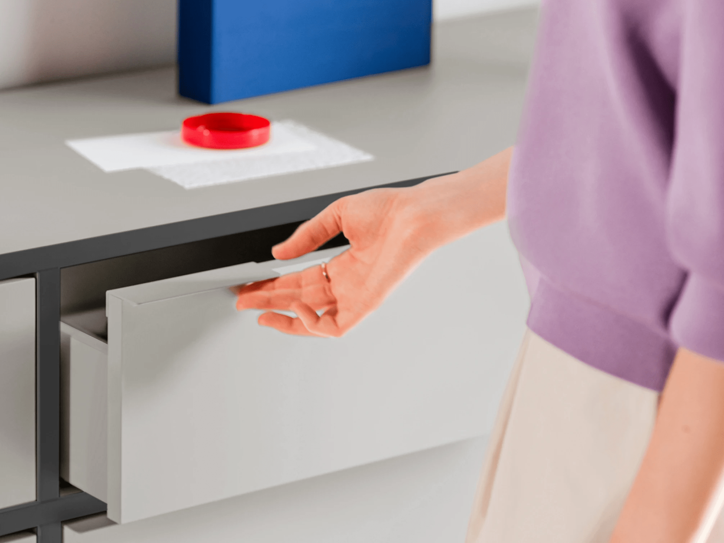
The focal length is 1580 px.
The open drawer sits 1.4 m from the camera.
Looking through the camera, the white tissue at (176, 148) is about 1.6 m away.
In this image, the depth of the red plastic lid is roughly 1.7 m.
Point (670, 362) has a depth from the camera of 1.1 m.
